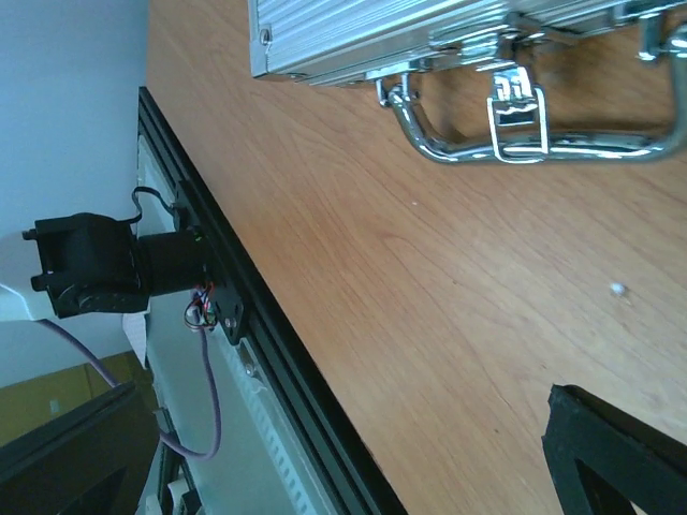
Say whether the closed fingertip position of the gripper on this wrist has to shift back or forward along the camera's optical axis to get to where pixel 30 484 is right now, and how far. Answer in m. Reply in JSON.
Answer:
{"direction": "back", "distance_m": 0.036}

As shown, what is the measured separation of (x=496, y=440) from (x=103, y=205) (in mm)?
699

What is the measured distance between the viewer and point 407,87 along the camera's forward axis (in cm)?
16.3

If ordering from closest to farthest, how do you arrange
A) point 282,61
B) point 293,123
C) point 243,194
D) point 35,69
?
point 282,61
point 293,123
point 243,194
point 35,69

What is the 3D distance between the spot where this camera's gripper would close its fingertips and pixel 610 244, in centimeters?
10.5

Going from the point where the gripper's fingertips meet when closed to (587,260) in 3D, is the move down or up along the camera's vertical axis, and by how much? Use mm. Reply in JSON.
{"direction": "up", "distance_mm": 33}

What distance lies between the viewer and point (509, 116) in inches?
5.52

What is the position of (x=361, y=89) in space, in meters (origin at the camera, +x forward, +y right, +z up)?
(0.224, 0.009, 0.089)

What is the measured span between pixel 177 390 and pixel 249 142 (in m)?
0.52

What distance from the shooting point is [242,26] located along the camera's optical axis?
1.042ft

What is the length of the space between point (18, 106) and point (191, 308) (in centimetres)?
35.1

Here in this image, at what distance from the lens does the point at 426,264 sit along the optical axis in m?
0.21

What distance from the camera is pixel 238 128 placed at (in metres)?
0.35

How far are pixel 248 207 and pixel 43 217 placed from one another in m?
0.48

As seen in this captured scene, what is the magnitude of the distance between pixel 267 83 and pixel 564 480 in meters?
0.29

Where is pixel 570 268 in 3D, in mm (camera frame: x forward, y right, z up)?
(151, 82, -4)

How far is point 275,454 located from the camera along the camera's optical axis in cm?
39.7

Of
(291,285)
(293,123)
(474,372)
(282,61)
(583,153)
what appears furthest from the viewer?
(291,285)

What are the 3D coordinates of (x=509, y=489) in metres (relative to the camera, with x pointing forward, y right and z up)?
(0.188, 0.075, -0.106)

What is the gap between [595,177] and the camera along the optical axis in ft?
0.46

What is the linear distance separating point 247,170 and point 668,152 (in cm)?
29.1

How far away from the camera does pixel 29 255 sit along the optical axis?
0.34 metres

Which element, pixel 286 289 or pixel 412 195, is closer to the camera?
pixel 412 195

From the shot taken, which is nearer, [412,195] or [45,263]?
[412,195]

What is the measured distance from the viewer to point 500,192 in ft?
0.55

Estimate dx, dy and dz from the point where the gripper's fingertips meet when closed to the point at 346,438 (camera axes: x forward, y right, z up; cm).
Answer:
(19.8, 0.0, -9.3)

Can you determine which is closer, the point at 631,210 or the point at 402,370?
the point at 631,210
